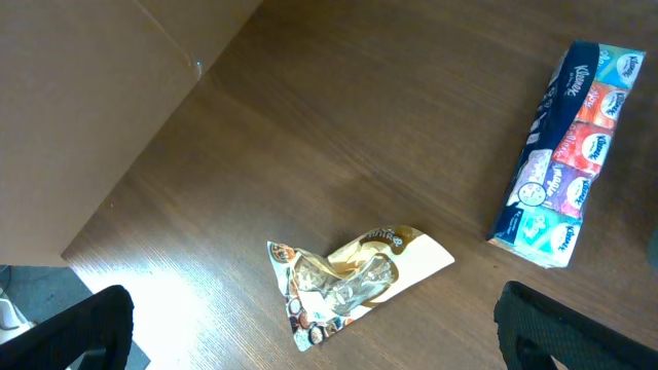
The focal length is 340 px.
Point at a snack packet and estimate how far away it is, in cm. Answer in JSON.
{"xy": [334, 287], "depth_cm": 39.2}
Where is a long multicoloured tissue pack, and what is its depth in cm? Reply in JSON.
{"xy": [538, 224], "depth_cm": 35.1}
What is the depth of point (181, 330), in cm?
46.6
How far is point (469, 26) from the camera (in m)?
0.504
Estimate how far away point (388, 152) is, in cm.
47.3
